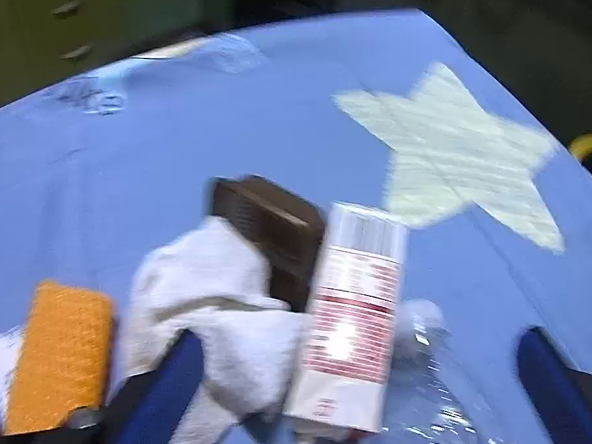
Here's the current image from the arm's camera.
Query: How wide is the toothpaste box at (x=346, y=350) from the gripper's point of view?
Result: roughly 1.4 inches
